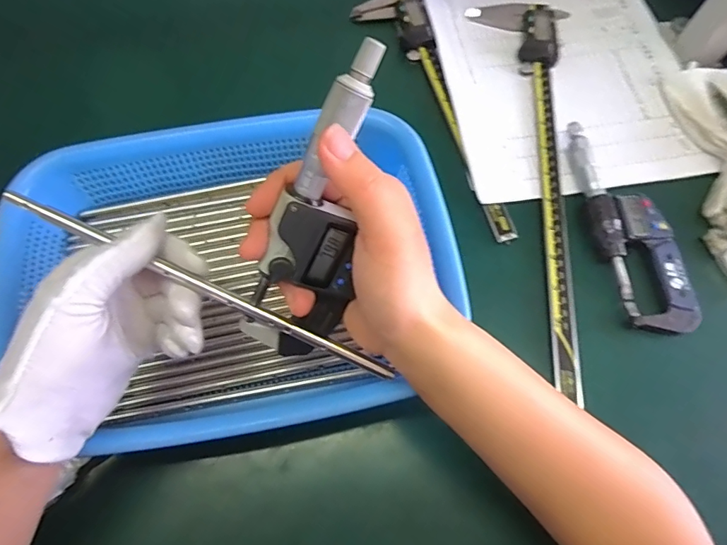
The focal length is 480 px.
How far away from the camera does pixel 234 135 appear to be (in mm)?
346

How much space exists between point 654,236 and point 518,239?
0.099 m

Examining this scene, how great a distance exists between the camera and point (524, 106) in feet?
1.425

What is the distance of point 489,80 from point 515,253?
0.170 metres

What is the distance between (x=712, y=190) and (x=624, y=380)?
0.174 m

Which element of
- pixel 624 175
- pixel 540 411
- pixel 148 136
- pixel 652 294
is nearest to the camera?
pixel 540 411

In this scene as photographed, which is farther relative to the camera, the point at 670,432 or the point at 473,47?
the point at 473,47

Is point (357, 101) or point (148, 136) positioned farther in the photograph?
point (148, 136)

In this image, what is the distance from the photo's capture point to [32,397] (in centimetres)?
20.1

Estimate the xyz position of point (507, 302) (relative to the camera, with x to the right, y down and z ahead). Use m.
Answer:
(0.109, 0.023, 0.373)

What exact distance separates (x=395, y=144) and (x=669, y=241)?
22.3cm

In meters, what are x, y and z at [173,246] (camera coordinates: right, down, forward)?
(-0.100, -0.014, 0.248)

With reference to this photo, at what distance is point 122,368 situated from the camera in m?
0.245

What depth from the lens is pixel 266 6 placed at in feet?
2.277

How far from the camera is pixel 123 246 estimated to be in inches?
8.85

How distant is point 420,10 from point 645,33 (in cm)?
21.2

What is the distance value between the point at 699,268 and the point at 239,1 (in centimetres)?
64.1

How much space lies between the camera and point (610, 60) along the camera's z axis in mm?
454

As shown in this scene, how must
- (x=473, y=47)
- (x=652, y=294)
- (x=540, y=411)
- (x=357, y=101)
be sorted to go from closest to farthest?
(x=357, y=101)
(x=540, y=411)
(x=652, y=294)
(x=473, y=47)

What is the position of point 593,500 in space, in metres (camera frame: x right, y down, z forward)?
(0.113, 0.113, 0.244)

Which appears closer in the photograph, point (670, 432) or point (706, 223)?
point (670, 432)

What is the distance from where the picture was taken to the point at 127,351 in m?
0.251

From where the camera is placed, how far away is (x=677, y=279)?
369mm
